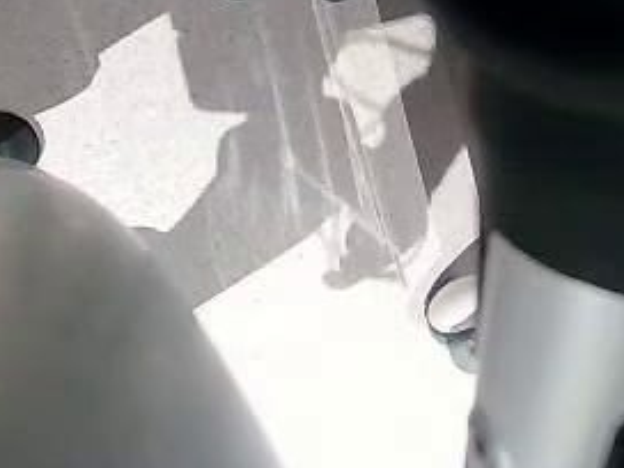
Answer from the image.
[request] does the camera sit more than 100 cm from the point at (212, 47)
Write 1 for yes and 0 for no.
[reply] 0
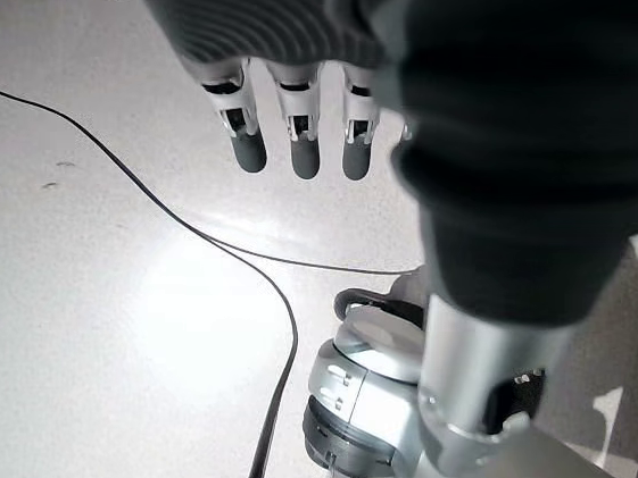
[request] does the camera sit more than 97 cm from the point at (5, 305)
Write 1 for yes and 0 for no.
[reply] 0
